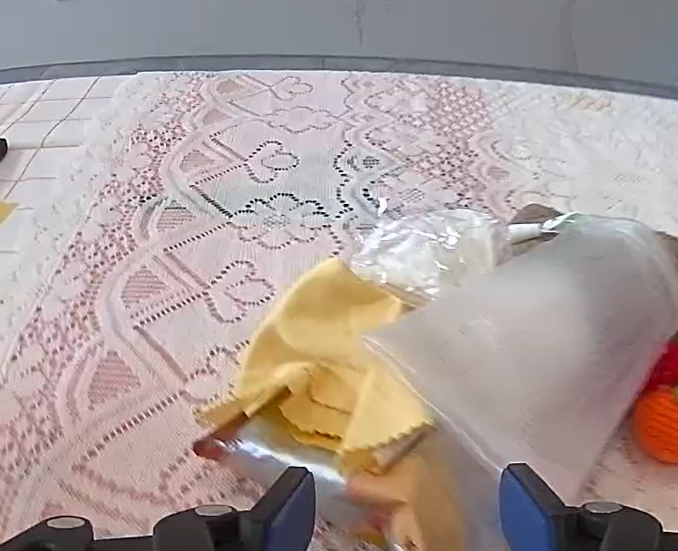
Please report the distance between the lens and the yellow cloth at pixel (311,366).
approximately 1 ft
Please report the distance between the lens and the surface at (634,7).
approximately 5 ft
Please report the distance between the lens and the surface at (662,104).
approximately 2 ft
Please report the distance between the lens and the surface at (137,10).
approximately 5 ft
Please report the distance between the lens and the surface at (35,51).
approximately 5 ft
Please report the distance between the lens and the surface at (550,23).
approximately 5 ft
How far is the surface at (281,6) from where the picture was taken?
approximately 5 ft
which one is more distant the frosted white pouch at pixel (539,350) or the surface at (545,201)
the surface at (545,201)
